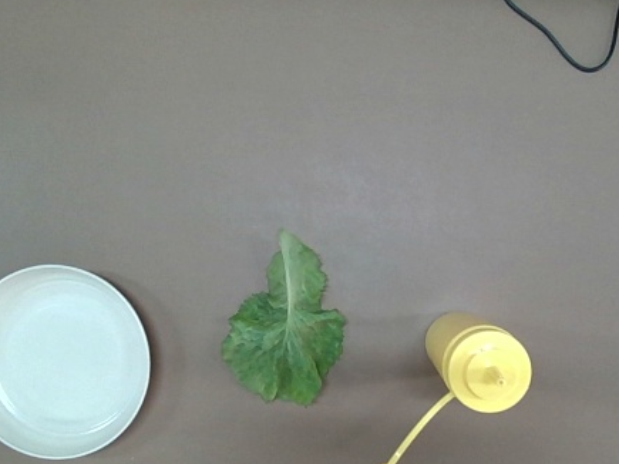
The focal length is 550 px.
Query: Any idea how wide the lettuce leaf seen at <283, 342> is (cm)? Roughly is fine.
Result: 11 cm
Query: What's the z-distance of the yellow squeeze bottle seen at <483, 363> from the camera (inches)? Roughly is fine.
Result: 16 in
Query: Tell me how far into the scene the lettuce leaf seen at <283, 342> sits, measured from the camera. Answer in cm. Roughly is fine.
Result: 55 cm
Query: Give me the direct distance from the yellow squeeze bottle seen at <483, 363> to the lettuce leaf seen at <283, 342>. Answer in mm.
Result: 228 mm
